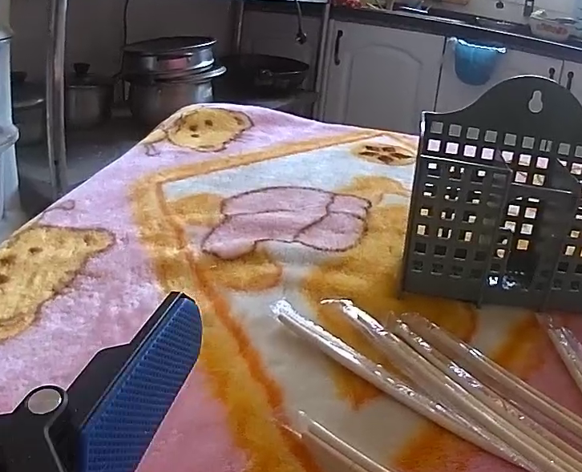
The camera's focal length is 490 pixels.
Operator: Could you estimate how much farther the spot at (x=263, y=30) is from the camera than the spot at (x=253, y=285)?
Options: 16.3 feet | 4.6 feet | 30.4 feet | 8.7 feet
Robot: 4.6 feet
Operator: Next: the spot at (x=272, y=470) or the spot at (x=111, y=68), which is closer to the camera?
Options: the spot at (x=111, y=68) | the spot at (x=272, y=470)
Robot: the spot at (x=272, y=470)
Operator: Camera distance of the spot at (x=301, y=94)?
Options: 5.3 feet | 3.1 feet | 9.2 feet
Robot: 5.3 feet
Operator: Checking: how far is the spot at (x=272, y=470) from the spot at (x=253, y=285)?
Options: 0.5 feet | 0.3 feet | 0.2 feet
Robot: 0.5 feet
